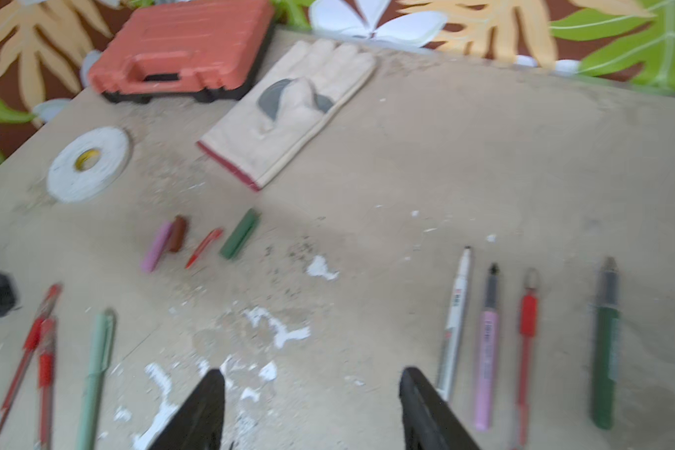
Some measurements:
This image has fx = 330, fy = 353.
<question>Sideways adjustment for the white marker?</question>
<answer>right by 5.1 inches</answer>
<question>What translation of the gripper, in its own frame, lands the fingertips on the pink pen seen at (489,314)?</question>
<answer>right by 5.7 inches, down by 4.3 inches, forward by 5.6 inches</answer>
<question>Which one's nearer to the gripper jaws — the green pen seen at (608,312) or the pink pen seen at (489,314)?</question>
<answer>the pink pen</answer>
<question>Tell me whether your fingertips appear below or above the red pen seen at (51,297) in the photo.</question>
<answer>below</answer>
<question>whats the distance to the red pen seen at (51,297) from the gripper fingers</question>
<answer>around 16.1 inches</answer>
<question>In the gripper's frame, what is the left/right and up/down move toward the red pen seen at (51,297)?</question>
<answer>left by 11.5 inches, down by 6.8 inches</answer>
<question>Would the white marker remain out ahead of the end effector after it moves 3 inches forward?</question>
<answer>yep</answer>
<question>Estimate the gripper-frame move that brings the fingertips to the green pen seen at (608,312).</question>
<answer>right by 9.0 inches, down by 3.9 inches, forward by 5.2 inches</answer>
